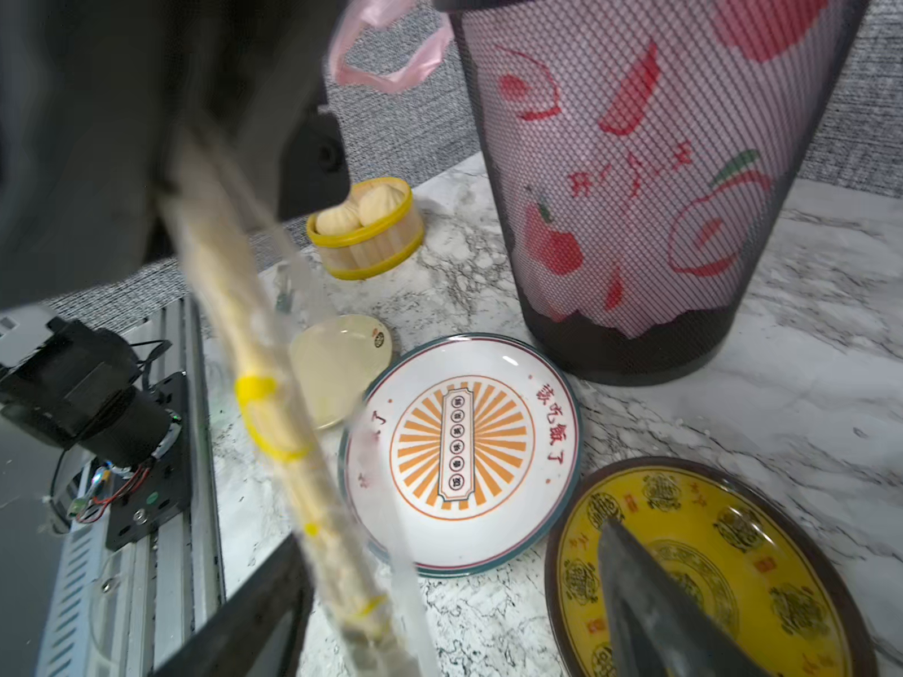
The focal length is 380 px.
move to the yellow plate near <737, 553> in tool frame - 6.5 in right, 4.9 in down, 3.3 in forward.
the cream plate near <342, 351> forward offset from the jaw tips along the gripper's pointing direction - 12.7 in.
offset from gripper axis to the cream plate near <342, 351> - 5.5 in left, 5.2 in down.
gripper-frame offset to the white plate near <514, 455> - 1.7 in right, 5.1 in down, 6.5 in forward.
